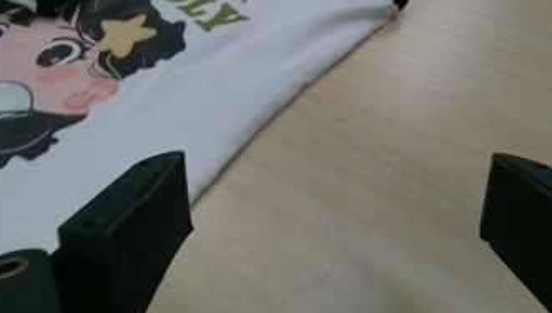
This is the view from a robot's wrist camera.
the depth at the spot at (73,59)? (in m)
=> About 0.203 metres
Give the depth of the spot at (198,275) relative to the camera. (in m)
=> About 0.135 metres
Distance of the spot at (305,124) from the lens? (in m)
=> About 0.177 metres
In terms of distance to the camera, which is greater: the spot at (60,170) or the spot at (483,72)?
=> The spot at (483,72)
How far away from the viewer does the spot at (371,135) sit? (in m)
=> About 0.172 metres
